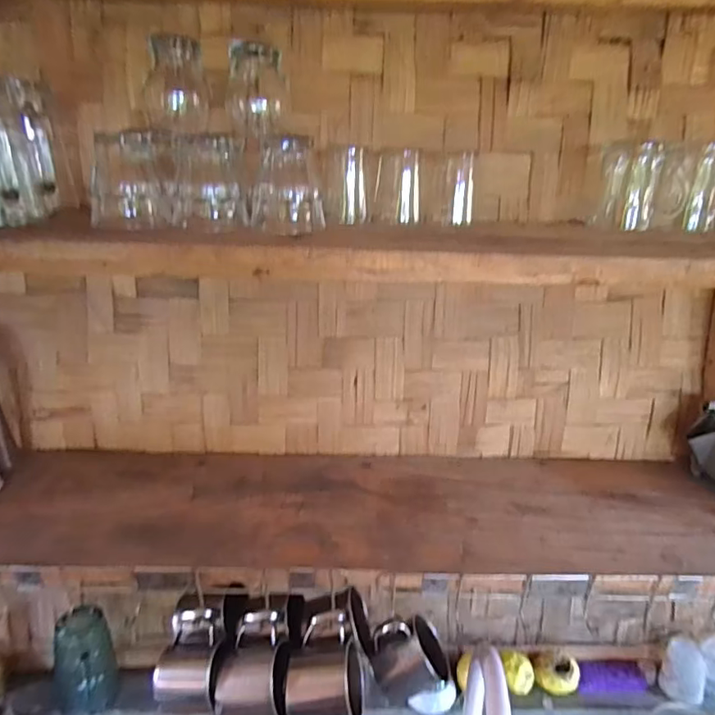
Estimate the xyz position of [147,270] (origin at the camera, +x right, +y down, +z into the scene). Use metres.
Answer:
(-0.254, -0.104, 0.602)

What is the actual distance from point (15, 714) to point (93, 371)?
45.6cm

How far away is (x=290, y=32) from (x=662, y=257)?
1.562ft

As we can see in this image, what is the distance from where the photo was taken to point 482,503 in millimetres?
588

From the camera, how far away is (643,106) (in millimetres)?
597

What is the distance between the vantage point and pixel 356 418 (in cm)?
66.5

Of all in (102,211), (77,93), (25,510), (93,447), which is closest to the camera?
(102,211)

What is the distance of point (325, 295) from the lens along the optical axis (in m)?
0.638

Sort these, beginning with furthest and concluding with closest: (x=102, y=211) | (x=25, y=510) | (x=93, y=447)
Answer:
1. (x=93, y=447)
2. (x=25, y=510)
3. (x=102, y=211)

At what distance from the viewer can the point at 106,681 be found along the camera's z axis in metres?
0.674

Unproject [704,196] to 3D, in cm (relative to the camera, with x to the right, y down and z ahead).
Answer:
(38.8, -18.0, 55.8)

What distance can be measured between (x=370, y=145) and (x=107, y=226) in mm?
313

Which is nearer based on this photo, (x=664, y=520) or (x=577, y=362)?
(x=664, y=520)

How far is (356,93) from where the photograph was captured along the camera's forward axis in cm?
59.7

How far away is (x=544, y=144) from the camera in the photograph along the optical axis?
0.608 meters

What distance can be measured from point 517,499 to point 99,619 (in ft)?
1.885

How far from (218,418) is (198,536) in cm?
18.0

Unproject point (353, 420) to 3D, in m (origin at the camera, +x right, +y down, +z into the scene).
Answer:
(-0.005, 0.084, 0.666)

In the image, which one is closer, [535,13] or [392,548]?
[392,548]

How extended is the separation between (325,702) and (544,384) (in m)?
0.441

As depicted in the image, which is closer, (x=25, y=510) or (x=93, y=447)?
(x=25, y=510)

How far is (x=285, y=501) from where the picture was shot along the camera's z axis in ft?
1.900

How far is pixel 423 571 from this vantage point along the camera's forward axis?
496 millimetres
